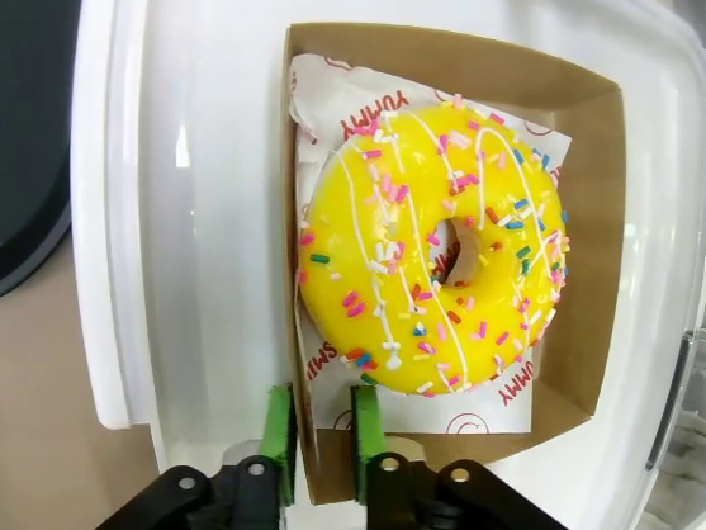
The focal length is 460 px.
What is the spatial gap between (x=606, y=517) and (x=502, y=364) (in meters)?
0.24

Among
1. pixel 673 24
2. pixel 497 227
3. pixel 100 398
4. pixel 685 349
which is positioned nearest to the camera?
pixel 100 398

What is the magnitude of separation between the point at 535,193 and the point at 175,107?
113mm

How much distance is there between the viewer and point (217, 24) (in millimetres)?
123

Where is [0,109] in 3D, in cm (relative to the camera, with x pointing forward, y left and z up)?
(10.8, 11.2, 5.0)

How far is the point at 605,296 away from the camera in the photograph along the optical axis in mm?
166

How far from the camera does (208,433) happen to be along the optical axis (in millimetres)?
149

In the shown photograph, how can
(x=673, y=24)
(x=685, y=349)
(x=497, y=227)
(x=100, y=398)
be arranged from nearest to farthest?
(x=100, y=398) → (x=497, y=227) → (x=673, y=24) → (x=685, y=349)

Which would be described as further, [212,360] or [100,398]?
[212,360]

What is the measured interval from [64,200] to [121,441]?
8.8cm

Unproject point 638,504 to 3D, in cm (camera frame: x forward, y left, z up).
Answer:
(24.7, -20.1, -16.8)

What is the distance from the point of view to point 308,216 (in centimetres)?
12.4

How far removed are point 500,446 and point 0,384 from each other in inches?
7.38

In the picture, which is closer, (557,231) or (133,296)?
(133,296)

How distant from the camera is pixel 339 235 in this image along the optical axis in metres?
0.12

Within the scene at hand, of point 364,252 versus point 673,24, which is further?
point 673,24

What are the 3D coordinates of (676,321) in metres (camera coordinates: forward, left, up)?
(0.228, -0.196, -0.034)

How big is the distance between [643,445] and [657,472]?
2.5cm

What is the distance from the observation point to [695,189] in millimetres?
214

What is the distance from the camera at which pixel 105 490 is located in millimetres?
144

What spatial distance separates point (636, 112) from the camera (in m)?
0.20

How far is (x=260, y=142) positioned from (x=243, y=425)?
0.319 ft

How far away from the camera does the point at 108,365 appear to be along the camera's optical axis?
0.371 feet
